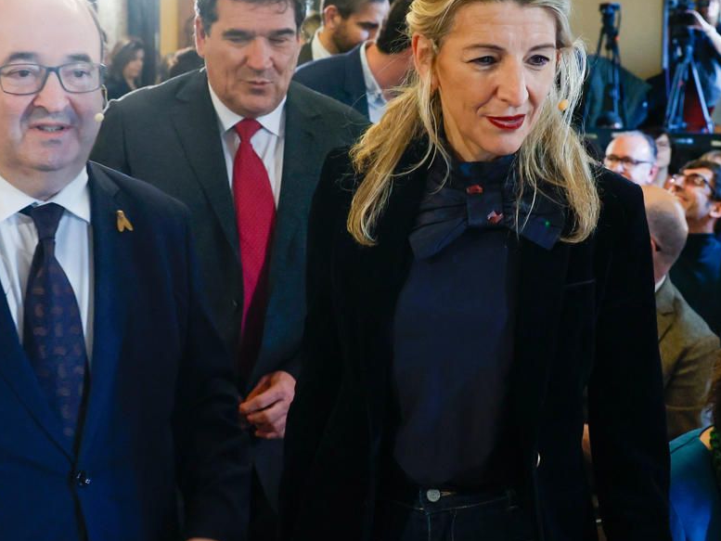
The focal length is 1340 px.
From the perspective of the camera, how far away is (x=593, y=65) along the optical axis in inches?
332

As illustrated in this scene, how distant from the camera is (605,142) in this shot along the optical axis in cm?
754

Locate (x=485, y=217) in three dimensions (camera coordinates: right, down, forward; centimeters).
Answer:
(15, -6, 157)

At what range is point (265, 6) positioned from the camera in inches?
92.9

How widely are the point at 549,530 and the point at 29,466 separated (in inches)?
25.2

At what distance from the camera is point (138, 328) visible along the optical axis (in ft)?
5.79

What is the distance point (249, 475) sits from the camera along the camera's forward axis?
189cm

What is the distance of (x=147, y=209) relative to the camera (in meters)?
1.83

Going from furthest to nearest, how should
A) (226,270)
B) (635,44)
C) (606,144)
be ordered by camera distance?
(635,44) > (606,144) > (226,270)

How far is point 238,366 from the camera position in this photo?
2393 mm

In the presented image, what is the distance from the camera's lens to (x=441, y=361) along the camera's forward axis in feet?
5.19

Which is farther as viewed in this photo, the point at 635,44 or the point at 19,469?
the point at 635,44

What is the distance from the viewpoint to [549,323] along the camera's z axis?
1.54 m

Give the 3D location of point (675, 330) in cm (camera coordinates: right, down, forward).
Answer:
(78, 15, 329)

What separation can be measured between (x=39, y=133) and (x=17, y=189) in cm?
9

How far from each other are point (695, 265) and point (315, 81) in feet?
4.32

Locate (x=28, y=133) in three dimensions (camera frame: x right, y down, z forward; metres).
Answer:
(-0.41, -0.17, 1.68)

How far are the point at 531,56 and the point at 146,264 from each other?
23.5 inches

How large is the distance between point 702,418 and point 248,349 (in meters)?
1.26

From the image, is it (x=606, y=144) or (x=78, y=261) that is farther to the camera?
(x=606, y=144)

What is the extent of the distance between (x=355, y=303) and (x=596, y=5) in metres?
9.54

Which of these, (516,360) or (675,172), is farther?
(675,172)

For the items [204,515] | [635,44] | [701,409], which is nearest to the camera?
[204,515]
